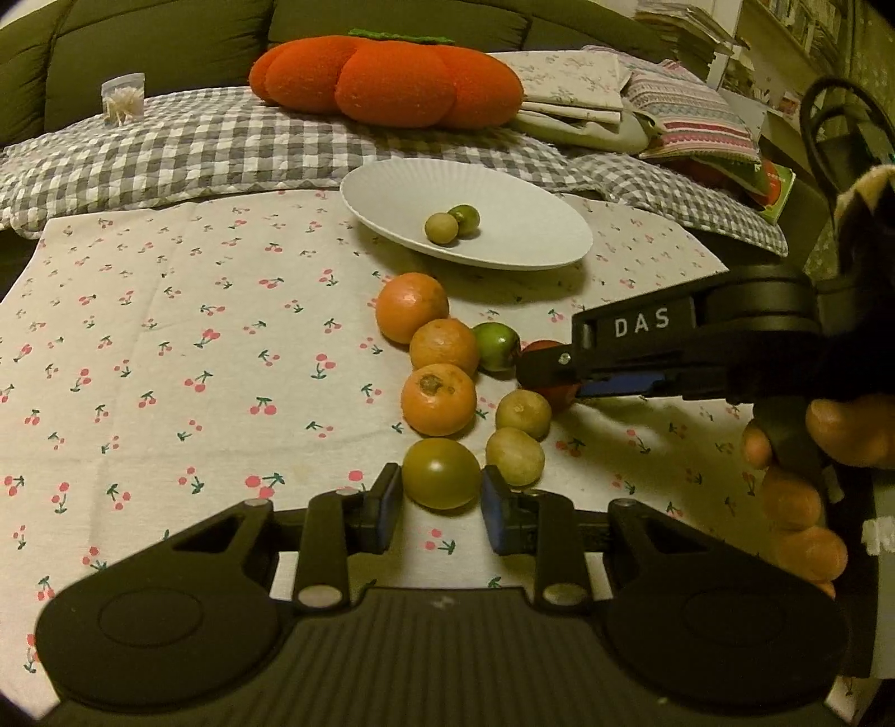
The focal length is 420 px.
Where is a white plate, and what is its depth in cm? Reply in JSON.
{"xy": [526, 231], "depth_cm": 35.2}
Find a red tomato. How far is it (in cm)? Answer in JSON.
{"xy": [560, 400], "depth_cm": 20.9}
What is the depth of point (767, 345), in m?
0.087
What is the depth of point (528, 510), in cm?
10.7
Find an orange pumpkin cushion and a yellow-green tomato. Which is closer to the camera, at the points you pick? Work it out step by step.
Orange pumpkin cushion: at (402, 84), depth: about 34.5 cm
Yellow-green tomato: at (439, 473), depth: about 14.8 cm
Depths: 14.8 < 34.5
Closer: yellow-green tomato
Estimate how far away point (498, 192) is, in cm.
38.0
